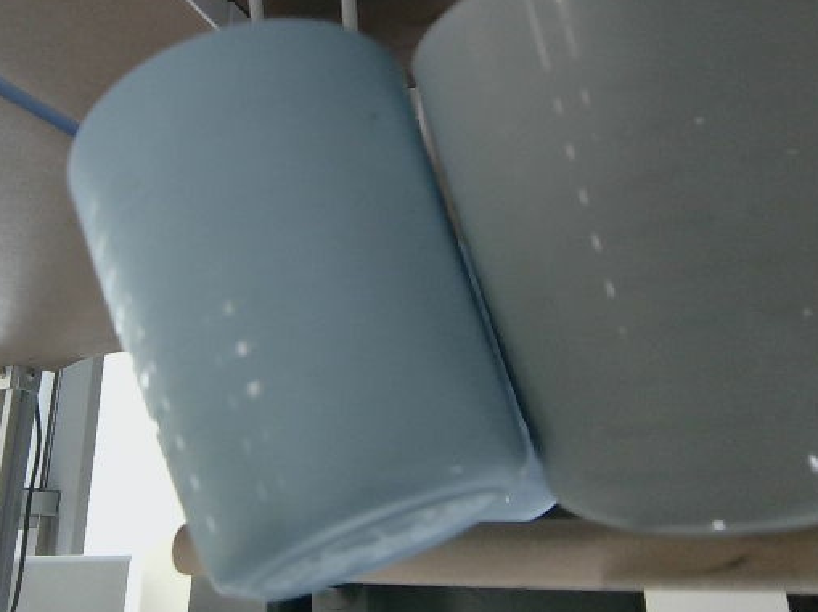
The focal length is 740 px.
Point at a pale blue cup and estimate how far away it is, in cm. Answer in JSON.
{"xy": [293, 296], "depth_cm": 12.2}
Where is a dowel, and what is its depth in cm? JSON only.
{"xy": [646, 556], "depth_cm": 14.2}
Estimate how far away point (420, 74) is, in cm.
14.0
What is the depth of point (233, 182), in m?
0.13
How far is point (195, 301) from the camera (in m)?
0.13
